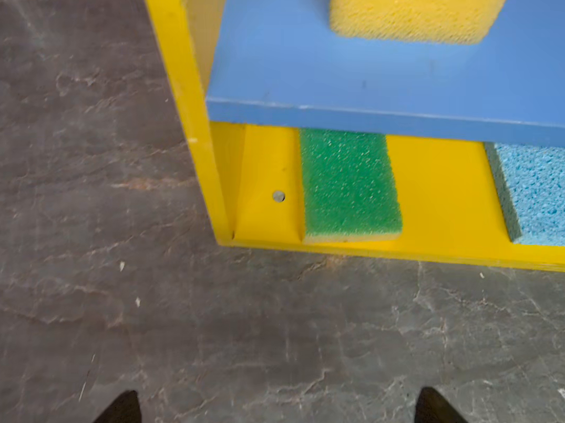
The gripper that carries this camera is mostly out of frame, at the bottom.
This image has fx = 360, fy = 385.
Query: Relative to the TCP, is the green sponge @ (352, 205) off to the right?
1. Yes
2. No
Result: 1.
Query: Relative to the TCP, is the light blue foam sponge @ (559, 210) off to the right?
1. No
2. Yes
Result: 2.
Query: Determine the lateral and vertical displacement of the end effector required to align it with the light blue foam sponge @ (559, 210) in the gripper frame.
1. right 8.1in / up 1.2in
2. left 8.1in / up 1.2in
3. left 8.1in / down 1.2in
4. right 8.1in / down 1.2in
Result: 4.
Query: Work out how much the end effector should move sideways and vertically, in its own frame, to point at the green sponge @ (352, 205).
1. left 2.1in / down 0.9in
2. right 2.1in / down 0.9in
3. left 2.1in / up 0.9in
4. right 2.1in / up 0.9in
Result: 2.
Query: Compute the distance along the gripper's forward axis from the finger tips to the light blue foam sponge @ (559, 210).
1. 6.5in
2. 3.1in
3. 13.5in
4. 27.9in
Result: 1.
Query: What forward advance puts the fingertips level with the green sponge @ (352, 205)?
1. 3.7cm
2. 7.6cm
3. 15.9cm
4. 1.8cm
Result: 3.
